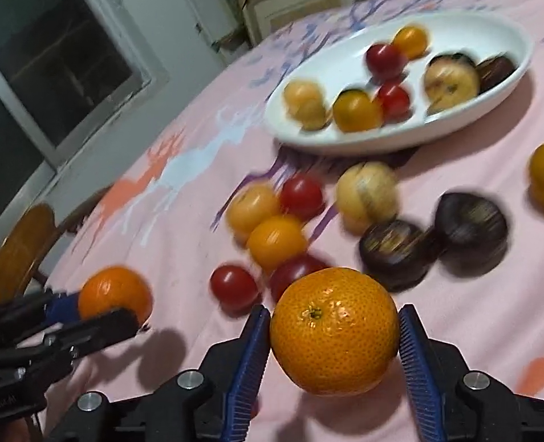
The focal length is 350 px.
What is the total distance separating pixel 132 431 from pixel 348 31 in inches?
23.70

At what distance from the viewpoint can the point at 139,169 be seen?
1.609ft

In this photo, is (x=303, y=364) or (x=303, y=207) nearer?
(x=303, y=364)

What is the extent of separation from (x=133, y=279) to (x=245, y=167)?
183 mm

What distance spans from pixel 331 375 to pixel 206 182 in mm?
283

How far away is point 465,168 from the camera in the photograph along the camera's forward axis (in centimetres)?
19.8

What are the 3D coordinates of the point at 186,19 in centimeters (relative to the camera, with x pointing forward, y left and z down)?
(140.7, 43.5, -92.1)

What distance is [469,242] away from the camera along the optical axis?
144mm

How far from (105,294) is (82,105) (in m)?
1.426

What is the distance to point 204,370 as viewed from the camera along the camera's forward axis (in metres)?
0.088

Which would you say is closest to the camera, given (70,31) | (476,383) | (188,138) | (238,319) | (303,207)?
(476,383)

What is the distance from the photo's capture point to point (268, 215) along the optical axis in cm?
24.1

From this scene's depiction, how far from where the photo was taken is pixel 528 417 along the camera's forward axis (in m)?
0.057

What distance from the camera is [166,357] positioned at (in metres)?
0.220

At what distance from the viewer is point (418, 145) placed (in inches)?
9.30

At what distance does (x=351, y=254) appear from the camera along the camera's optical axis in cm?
20.3

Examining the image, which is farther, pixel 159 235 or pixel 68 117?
pixel 68 117

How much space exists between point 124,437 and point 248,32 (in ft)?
5.968

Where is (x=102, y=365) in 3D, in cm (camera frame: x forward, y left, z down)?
(25.0, 14.5, 11.6)

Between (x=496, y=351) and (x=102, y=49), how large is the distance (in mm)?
1663

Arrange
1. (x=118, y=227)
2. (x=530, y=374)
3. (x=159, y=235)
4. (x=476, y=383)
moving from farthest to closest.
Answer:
(x=118, y=227)
(x=159, y=235)
(x=530, y=374)
(x=476, y=383)

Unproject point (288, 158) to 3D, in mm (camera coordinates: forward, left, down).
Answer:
(302, -14, -54)

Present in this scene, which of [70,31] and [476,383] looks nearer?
[476,383]
